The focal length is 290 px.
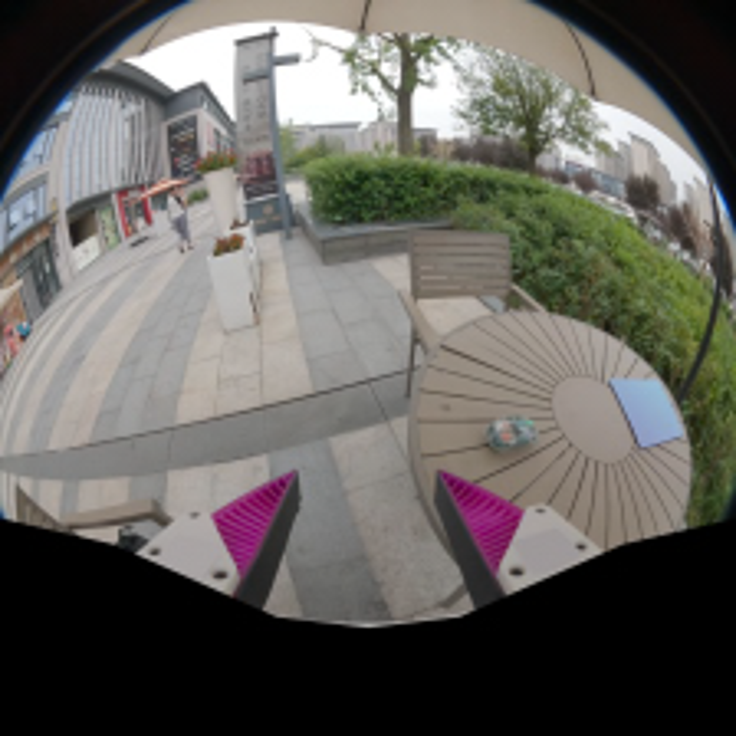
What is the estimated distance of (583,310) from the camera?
1662 mm

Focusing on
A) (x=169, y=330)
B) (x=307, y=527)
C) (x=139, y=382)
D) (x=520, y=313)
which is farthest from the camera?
(x=169, y=330)

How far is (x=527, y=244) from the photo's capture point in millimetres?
2166

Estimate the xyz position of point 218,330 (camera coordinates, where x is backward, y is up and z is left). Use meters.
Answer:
(-2.173, 0.309, 1.260)

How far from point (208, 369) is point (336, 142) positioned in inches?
190.33

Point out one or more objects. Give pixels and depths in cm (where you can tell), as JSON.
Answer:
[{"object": "white planter", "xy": [231, 271], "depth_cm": 191.4}, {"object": "wooden chair", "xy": [461, 271], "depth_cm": 114.7}, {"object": "pale blue-grey mouse mat", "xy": [648, 412]}, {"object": "small grey mouse", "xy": [517, 432], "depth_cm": 42.5}, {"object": "paved plaza", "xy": [198, 363], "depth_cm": 185.9}, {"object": "round wooden slatted table", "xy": [560, 494], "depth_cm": 34.7}]

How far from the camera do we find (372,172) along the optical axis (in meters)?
2.722

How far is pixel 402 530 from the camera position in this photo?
1.095 metres

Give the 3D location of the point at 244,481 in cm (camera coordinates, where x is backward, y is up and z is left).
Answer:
(-121.4, -54.9, 59.4)

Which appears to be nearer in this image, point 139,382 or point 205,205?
point 139,382

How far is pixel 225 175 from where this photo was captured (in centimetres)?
346.0

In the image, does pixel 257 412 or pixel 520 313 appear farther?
pixel 257 412

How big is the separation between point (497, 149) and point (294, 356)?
6048 millimetres

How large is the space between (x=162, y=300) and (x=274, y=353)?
2.083 metres

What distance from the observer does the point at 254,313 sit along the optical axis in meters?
2.169

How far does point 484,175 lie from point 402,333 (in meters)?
2.846

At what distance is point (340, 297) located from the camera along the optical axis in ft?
8.233

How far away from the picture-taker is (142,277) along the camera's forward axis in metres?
3.541
